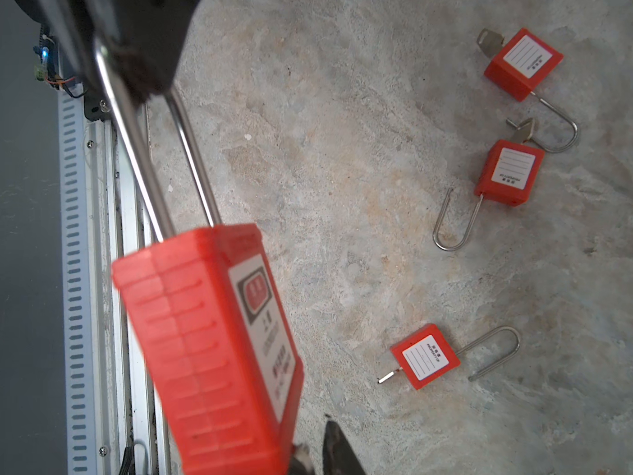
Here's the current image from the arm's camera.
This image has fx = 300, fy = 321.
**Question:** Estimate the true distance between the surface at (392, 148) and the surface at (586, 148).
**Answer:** 6.7 inches

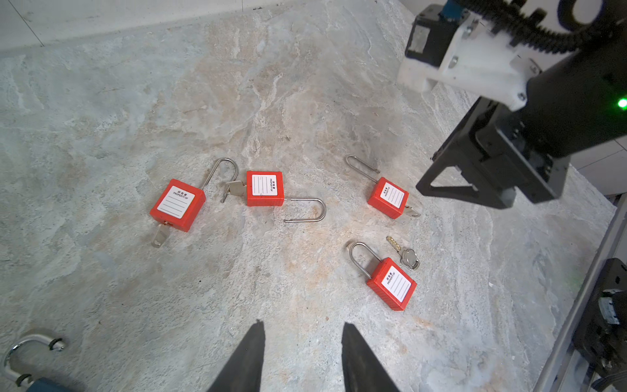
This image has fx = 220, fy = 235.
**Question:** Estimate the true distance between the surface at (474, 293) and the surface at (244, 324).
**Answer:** 12.1 inches

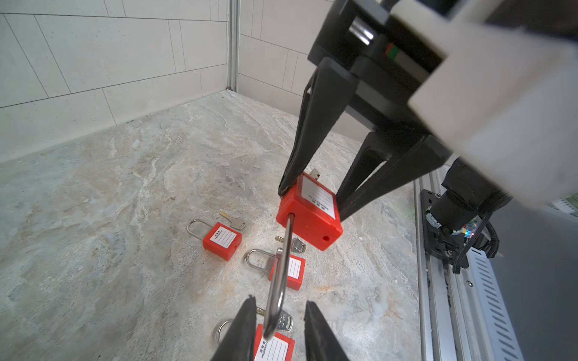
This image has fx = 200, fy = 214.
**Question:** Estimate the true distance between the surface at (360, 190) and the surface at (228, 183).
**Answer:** 13.0 inches

